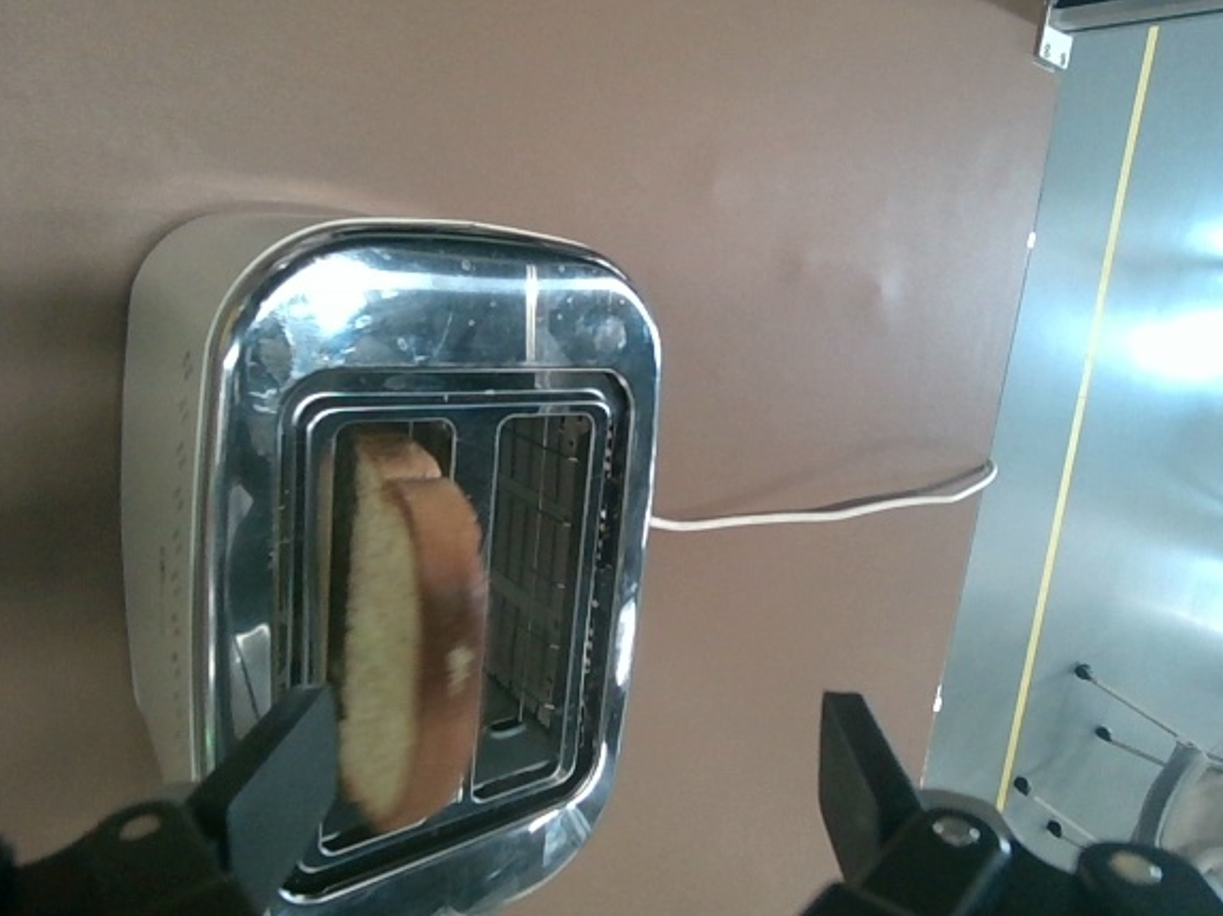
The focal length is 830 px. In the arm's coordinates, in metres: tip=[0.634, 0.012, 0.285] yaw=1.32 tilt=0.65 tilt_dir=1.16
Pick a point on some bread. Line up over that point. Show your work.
Bread: pixel (405, 648)
Going straight down, the gripper lands at: (442, 595)
Gap right in the image ≈ -0.008 m
Gap up in the image ≈ -0.016 m
Image right, in the arm's axes = (cos(yaw), sin(yaw)) = (cos(1.32), sin(1.32)) = (0.248, 0.969)
Image up, in the arm's axes = (-sin(yaw), cos(yaw)) = (-0.969, 0.248)
Move = gap right · image right + gap up · image up = -0.008 · (0.248, 0.969) + (-0.016) · (-0.969, 0.248) = (0.014, -0.012) m
Goal = tip + move = (0.634, 0.012) + (0.014, -0.012) = (0.648, 0.000) m
Distance to move = √(0.014² + (-0.012)²) = 0.018 m
Lined up before the move (within 0.02 m)? 0.018 < 0.02, so yes
